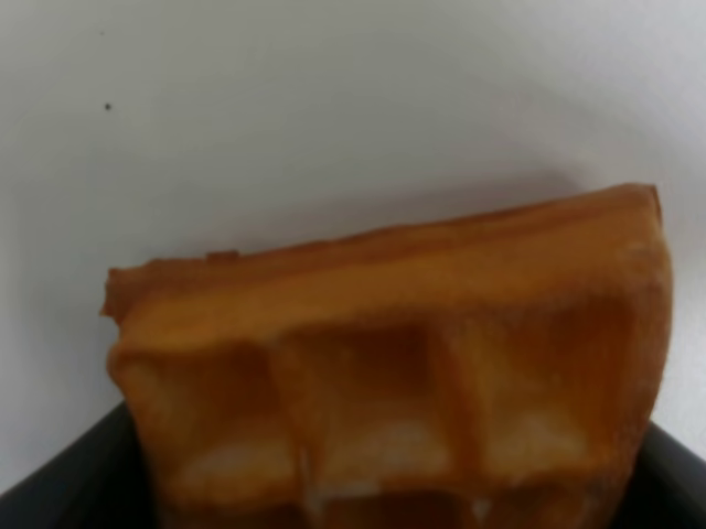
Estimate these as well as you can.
Prompt: Check whether the camera can see a waffle. (Y/N)
Response: Y

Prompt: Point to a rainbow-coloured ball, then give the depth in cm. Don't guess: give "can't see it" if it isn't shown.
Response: can't see it

